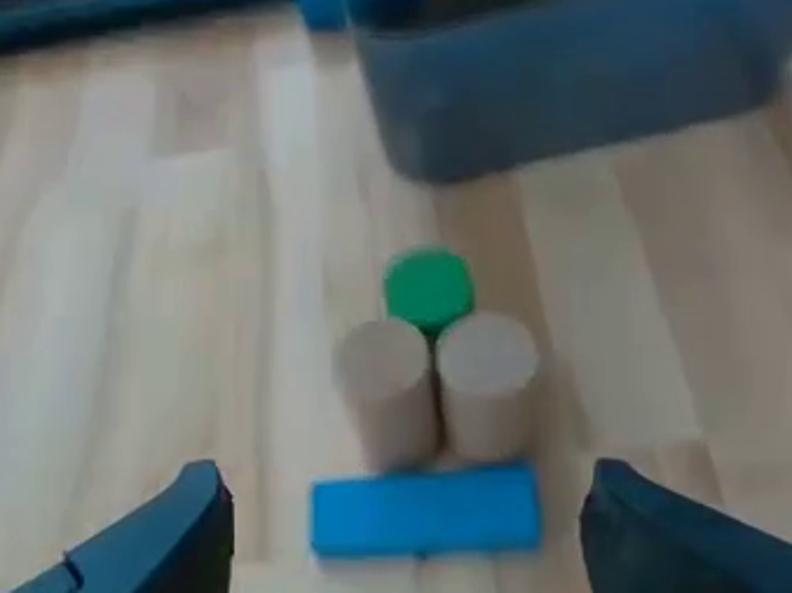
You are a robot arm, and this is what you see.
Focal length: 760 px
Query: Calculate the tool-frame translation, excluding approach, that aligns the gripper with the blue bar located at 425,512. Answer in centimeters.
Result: 1.9 centimetres to the right, 7.4 centimetres down
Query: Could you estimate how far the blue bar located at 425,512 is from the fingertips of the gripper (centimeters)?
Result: 14.6 centimetres
